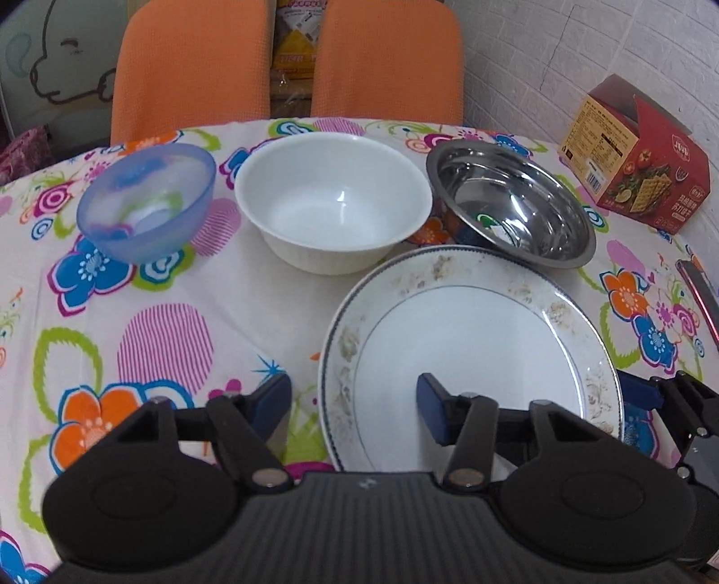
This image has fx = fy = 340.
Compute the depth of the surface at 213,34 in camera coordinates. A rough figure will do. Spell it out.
forty-seven centimetres
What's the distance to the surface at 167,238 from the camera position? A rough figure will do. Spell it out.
seventeen centimetres
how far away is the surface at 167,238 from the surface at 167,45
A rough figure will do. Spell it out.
sixty-six centimetres
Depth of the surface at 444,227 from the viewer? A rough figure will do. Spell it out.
twenty-five centimetres
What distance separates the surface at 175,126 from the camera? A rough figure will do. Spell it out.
fifty-eight centimetres
